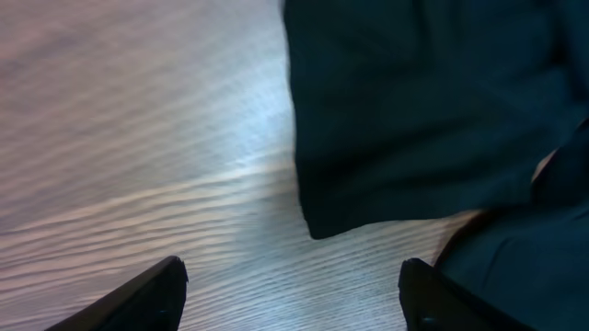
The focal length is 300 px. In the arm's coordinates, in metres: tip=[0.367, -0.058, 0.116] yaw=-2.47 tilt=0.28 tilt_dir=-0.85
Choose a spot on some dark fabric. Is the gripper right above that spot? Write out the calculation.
Dark fabric: at (438, 84)
Where the gripper would land: (294, 189)
Gap right in the picture ≈ 0.093 m
Gap up in the picture ≈ 0.073 m
Picture right, in the arm's axes = (cos(yaw), sin(yaw)) = (cos(-2.47), sin(-2.47)) = (-0.783, -0.622)
Picture up, in the arm's axes = (-sin(yaw), cos(yaw)) = (0.622, -0.783)
Move = gap right · picture right + gap up · picture up = 0.093 · (-0.783, -0.622) + 0.073 · (0.622, -0.783) = (-0.027, -0.115) m
New position = tip + move = (0.367, -0.058) + (-0.027, -0.115) = (0.340, -0.173) m
Distance to move = √((-0.027)² + (-0.115)²) = 0.118 m
Lined up (within 0.02 m)? 0.118 ≥ 0.02, so no
